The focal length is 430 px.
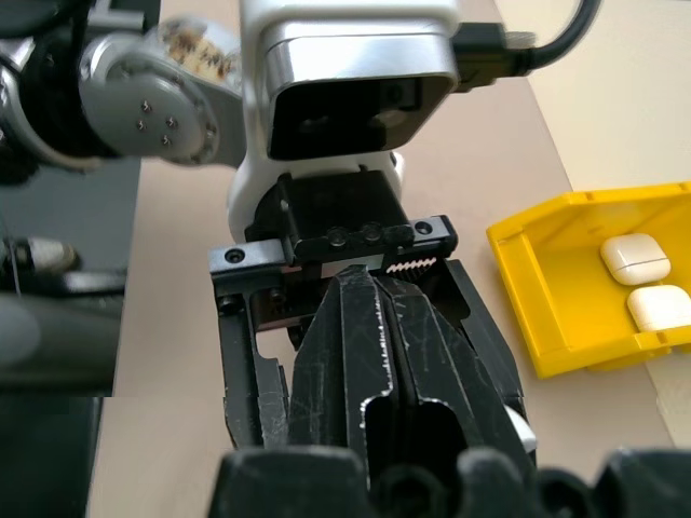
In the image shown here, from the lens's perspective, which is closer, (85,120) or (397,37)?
(397,37)

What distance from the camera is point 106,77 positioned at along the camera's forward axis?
7.26 inches

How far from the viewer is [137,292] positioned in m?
0.283

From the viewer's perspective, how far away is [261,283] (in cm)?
13.3

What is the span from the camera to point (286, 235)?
130mm

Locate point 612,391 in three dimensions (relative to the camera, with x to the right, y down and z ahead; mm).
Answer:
(204, 100, 315)

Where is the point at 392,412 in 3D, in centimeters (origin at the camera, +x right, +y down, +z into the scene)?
(0.7, 2.2, 6.0)

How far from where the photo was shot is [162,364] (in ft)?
0.882

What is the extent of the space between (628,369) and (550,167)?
194 mm

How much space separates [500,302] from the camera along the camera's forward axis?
32.7 centimetres

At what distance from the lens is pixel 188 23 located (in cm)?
18.5

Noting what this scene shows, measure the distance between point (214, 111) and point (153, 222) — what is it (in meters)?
0.150

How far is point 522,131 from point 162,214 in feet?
1.134

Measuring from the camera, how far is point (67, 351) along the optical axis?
41.3 cm

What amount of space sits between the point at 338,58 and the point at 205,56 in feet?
0.383

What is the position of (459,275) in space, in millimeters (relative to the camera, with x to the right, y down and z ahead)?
(39, 6, 140)

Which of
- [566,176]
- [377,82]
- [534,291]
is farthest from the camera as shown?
[566,176]

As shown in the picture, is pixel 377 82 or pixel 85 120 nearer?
pixel 377 82

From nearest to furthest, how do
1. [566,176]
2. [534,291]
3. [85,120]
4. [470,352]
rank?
1. [470,352]
2. [85,120]
3. [534,291]
4. [566,176]

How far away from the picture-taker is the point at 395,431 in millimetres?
62

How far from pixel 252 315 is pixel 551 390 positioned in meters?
0.263

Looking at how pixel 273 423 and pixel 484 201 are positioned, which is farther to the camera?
pixel 484 201

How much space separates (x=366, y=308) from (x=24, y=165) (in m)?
0.279
